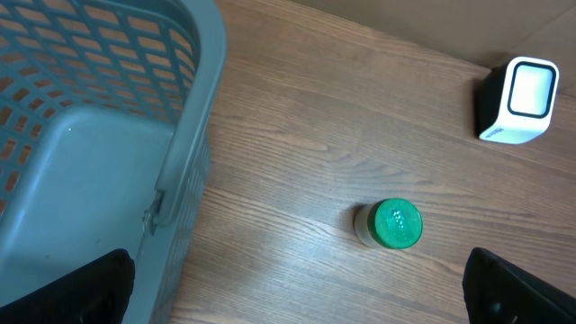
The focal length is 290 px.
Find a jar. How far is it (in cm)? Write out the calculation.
Location: (389, 223)
Endpoints: (388, 199), (388, 247)
Size in the image = 247 − 199 = 48 px
Actual size ≈ 6.1 cm
Depth = focal length × actual size ÷ size in the image = 290 × 6.1 ÷ 48 = 36.9 cm
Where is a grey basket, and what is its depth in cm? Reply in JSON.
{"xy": [112, 63], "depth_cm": 30.5}
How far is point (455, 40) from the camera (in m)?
0.525
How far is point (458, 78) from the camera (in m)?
0.542
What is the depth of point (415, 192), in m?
0.479
